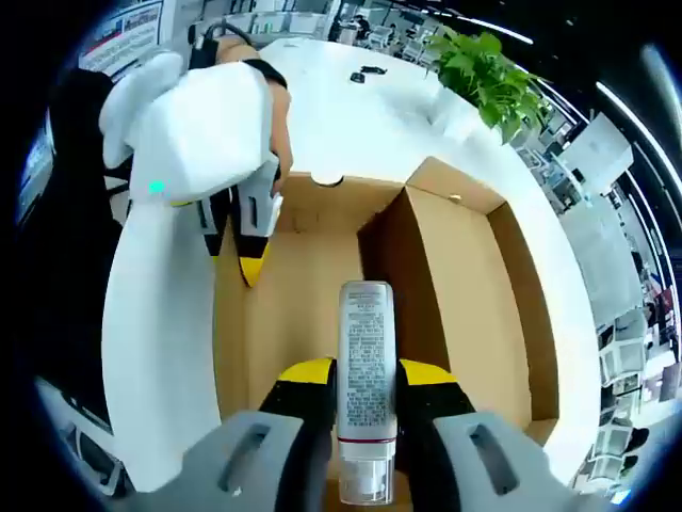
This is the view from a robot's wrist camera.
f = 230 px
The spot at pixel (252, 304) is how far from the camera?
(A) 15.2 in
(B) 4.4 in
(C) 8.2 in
C
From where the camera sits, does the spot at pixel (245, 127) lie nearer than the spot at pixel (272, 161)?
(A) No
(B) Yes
B
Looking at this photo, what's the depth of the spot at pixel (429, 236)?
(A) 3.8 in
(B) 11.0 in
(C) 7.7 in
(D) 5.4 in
C
